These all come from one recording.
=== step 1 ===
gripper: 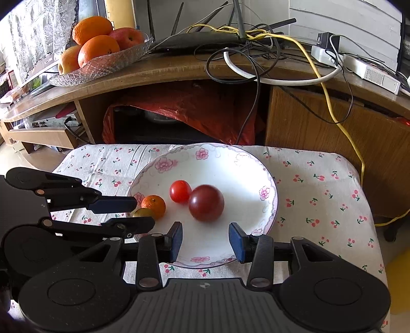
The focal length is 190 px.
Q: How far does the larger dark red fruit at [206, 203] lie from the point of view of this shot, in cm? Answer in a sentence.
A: I'd say 19.5 cm.
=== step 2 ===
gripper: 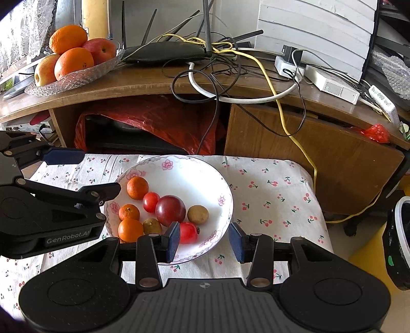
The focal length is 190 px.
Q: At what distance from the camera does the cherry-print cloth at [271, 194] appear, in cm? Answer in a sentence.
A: It's about 29.1 cm away.
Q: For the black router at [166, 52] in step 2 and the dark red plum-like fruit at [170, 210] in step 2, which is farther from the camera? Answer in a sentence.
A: That would be the black router.
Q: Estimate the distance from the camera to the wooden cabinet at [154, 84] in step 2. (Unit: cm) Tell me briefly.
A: Roughly 25.9 cm.
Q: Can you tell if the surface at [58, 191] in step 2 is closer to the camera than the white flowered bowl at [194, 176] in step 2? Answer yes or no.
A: yes
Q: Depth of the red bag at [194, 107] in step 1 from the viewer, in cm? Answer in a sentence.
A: Its depth is about 34.4 cm.
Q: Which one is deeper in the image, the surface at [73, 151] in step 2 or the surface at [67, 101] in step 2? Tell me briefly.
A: The surface at [67, 101] in step 2, I'd say.
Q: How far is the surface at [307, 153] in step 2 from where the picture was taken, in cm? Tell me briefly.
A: Roughly 31.4 cm.
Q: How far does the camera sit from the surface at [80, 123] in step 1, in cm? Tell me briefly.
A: 37.5 cm.
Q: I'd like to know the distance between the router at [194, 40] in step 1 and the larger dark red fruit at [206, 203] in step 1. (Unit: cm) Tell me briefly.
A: Straight line: 32.6 cm.
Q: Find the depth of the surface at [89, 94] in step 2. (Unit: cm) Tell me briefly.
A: Close to 25.8 cm.
